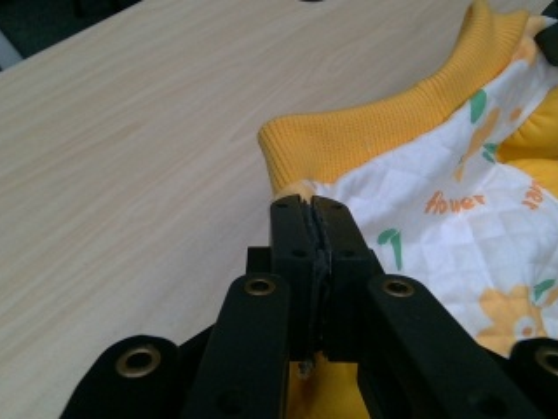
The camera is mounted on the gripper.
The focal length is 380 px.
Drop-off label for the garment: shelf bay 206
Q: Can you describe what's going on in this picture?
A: A black gripper with its fingers together reaches over a light wood-grain table. Beside and beneath it lies a white quilted garment with orange and green printed designs and yellow trim. A dark area is visible beyond the table's edge in the top left corner.
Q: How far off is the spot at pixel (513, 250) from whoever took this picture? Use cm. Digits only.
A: 11.7
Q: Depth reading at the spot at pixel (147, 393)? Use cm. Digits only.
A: 5.3
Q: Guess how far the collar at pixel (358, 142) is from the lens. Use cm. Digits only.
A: 11.3
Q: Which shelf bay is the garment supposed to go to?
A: It should go to shelf bay 206.
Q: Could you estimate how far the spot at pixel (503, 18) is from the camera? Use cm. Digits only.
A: 13.0
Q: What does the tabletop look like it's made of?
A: It looks like pale wood or a wood-effect laminate.
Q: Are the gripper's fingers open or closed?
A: They look closed, or very nearly so, with the tips pressed together.
